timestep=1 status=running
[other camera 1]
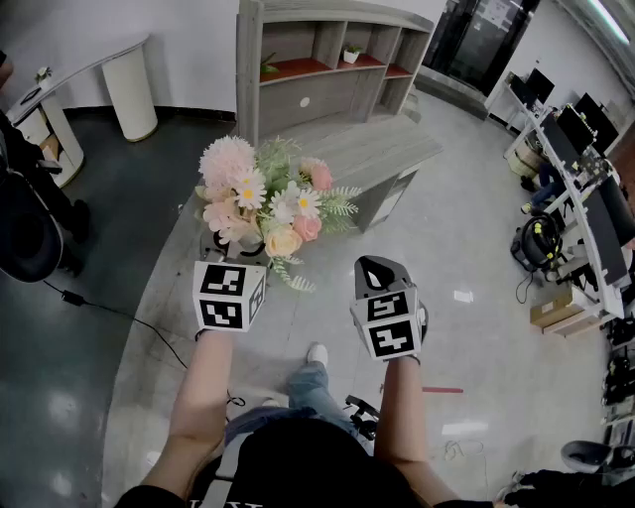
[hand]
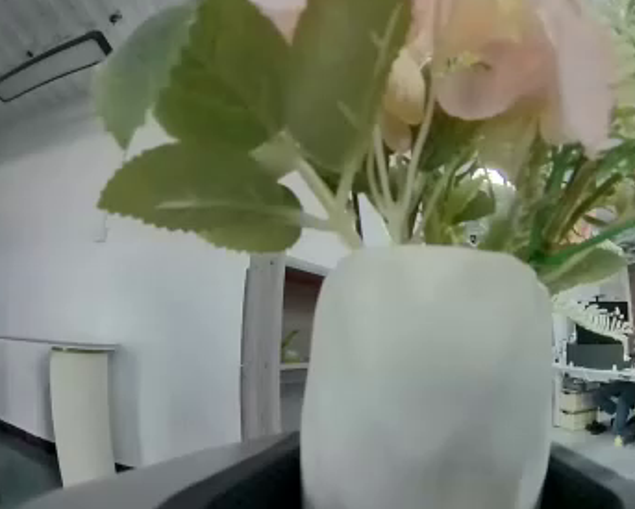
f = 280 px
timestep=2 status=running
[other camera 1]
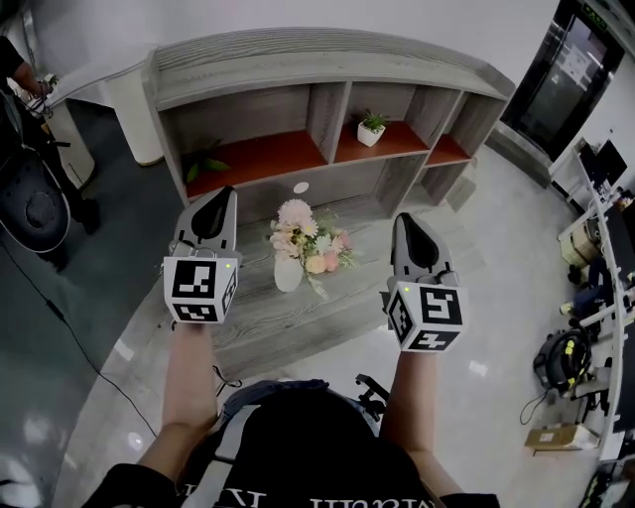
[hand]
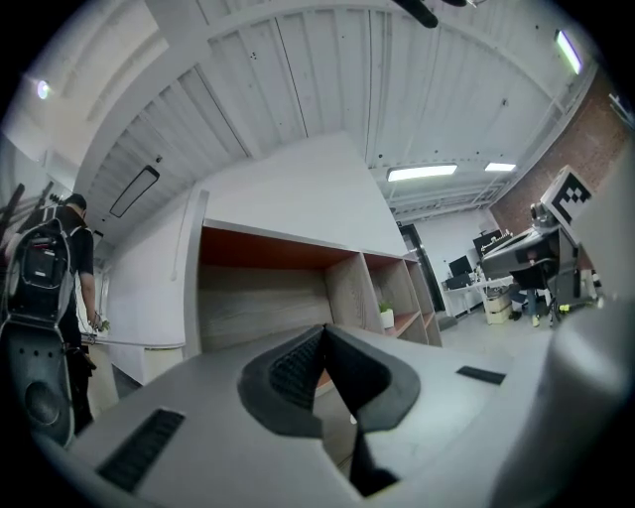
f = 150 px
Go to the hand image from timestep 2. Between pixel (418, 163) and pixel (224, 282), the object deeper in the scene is pixel (418, 163).
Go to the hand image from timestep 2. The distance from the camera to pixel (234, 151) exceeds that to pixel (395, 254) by 0.56 metres.
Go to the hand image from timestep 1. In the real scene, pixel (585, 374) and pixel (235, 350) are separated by 3.41 metres, point to point.
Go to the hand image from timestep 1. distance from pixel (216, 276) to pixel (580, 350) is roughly 3.49 metres
